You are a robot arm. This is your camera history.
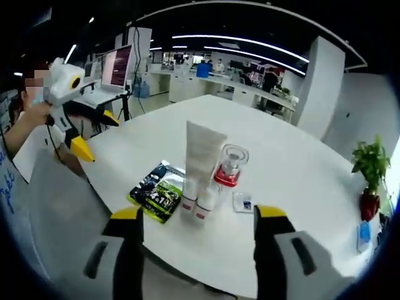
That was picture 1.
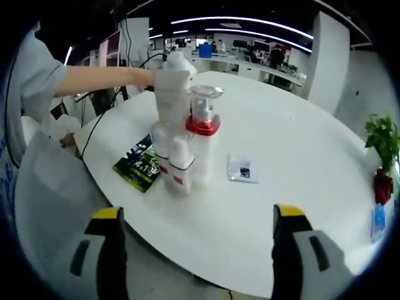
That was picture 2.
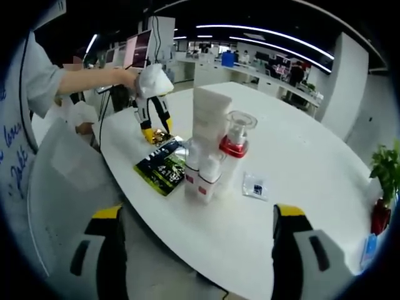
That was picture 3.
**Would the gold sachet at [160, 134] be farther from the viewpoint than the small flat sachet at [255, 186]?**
Yep.

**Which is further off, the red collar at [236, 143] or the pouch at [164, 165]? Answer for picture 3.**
The pouch.

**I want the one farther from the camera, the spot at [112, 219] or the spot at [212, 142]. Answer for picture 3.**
The spot at [212, 142].

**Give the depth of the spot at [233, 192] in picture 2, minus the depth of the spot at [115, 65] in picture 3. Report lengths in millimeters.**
-768 mm.

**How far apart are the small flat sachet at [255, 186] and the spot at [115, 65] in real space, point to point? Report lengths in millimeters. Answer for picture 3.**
1598 mm.

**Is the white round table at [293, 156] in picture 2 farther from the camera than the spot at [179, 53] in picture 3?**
Nope.

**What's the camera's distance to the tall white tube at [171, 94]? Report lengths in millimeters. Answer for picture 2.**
145 mm.

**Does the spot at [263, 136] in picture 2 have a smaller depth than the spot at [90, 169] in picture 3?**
Nope.

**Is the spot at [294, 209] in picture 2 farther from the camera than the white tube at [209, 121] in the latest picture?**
Nope.

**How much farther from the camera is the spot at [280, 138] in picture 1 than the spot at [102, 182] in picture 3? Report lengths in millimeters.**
392 mm.

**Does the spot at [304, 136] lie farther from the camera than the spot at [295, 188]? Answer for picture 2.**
Yep.

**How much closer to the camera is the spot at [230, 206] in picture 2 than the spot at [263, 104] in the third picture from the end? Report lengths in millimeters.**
2552 mm.

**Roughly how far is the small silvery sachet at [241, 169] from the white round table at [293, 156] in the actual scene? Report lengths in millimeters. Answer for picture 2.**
173 mm.

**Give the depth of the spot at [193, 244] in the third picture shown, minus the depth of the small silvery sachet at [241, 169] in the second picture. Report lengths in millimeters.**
-83 mm.

